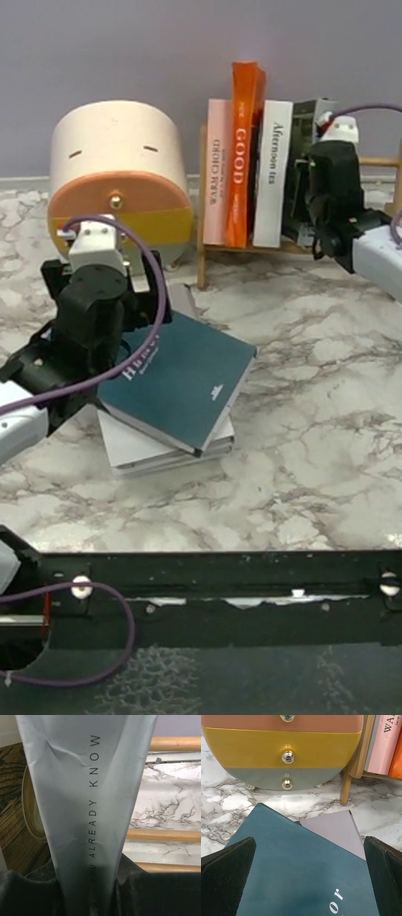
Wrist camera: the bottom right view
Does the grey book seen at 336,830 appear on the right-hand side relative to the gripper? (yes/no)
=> yes
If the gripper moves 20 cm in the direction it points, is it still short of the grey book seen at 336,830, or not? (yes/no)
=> no
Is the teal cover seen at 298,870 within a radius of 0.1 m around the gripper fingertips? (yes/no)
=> yes
